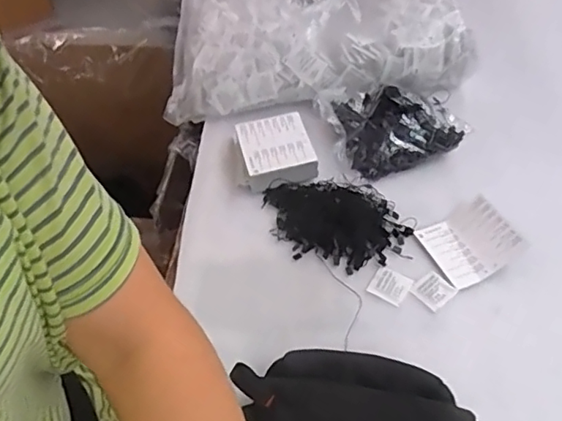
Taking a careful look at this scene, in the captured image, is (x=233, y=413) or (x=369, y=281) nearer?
(x=233, y=413)

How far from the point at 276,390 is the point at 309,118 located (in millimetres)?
425

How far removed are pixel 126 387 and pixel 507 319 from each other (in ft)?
1.427

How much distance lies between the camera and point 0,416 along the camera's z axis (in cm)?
24.7

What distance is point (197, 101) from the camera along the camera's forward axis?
2.772 feet

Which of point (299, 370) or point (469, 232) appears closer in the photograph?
point (299, 370)

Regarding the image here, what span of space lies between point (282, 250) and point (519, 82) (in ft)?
2.980

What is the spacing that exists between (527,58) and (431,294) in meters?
0.850

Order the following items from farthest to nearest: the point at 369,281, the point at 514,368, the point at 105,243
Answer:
the point at 369,281, the point at 514,368, the point at 105,243

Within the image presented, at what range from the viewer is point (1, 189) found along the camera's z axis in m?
0.236

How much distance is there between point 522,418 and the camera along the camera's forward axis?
548mm

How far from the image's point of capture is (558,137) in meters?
1.303

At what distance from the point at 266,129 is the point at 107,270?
0.512 m

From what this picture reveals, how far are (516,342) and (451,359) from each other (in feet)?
0.230

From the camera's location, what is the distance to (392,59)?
800 mm

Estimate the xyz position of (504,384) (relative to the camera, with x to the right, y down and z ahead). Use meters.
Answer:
(0.225, 0.175, 0.562)

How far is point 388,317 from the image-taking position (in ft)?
2.019

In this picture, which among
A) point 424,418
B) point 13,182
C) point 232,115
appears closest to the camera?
point 13,182

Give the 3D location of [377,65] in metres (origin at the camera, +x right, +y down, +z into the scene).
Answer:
(0.141, -0.211, 0.810)

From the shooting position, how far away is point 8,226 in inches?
9.35

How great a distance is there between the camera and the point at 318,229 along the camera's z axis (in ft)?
2.247

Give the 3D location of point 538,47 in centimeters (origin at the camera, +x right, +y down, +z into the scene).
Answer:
(55.8, -35.3, 121.0)

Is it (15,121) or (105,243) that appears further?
(105,243)
